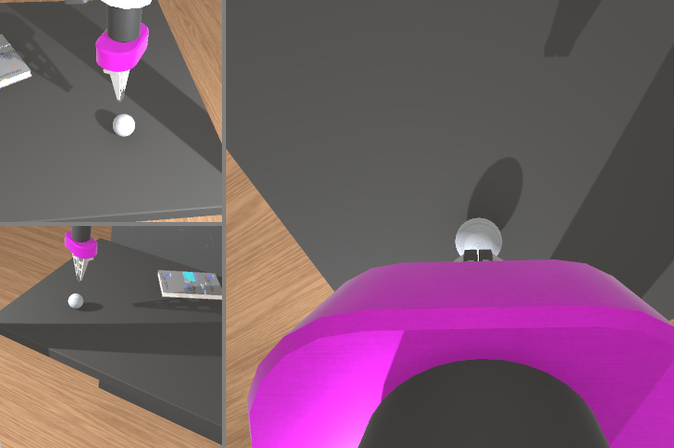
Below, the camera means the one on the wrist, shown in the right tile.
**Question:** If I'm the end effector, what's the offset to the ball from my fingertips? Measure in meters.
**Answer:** right 0.000 m / up 0.000 m / forward 0.043 m

